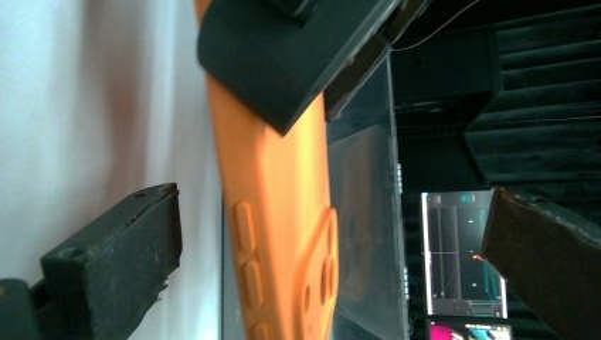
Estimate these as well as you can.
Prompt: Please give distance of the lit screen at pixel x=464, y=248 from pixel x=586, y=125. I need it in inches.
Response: About 39.7 inches

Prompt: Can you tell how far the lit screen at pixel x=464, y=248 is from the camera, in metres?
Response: About 1.375 metres

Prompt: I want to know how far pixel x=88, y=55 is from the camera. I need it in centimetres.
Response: About 10.8 centimetres

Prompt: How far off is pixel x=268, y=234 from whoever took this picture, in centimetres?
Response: About 6.1 centimetres

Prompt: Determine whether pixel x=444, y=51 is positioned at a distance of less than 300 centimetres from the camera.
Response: Yes

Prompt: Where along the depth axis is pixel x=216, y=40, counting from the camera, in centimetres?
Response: About 4.4 centimetres

